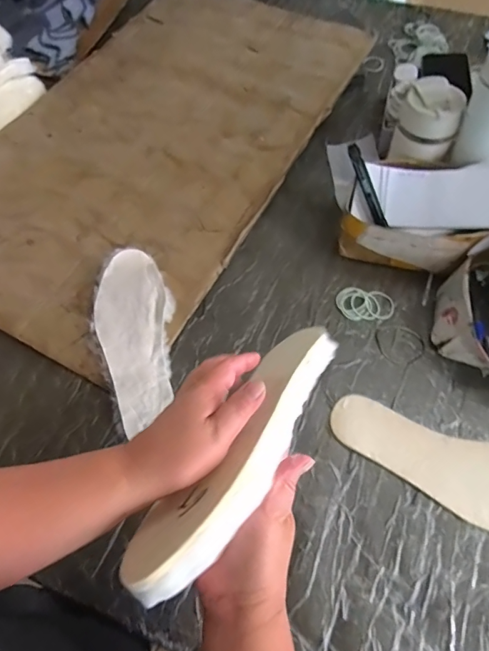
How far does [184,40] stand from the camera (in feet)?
2.807

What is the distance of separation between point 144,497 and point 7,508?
9.2cm

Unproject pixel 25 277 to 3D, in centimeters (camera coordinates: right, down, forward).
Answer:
(-31.7, -7.0, 63.5)

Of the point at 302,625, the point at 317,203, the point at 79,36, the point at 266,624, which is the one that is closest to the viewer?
the point at 266,624

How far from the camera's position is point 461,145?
59.9 cm

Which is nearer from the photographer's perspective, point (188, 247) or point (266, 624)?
point (266, 624)

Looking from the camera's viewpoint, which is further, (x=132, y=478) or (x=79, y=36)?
(x=79, y=36)

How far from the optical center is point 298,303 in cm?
62.3

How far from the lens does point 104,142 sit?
0.747 metres

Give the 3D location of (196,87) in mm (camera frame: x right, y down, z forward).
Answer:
(-88, -436, 801)

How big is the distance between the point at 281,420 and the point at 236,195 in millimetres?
451

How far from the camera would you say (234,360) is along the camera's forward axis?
379 mm

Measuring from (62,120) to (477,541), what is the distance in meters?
0.884

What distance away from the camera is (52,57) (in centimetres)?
87.2

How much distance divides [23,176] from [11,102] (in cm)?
20.4

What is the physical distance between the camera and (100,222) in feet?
2.259

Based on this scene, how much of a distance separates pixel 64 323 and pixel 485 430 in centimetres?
55.7

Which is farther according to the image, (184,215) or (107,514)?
(184,215)

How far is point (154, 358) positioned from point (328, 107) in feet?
1.764

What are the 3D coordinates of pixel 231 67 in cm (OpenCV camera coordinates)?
(-2.5, -48.4, 82.0)

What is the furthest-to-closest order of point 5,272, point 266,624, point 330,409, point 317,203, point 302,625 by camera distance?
point 317,203, point 5,272, point 330,409, point 302,625, point 266,624

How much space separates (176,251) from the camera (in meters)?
0.654

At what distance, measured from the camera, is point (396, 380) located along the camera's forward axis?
1.844 ft
